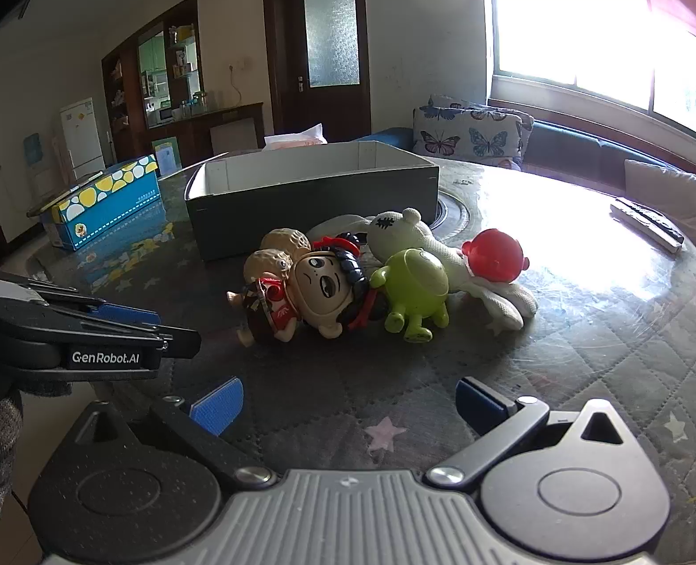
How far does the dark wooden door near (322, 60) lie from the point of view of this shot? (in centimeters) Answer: 232.7
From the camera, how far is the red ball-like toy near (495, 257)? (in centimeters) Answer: 24.6
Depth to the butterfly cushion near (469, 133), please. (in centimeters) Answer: 153.0
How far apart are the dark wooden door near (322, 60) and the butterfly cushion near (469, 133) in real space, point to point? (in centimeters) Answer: 159.5
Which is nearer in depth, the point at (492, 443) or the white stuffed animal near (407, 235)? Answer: point at (492, 443)
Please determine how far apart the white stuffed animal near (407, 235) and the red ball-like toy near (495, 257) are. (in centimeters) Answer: 7.5
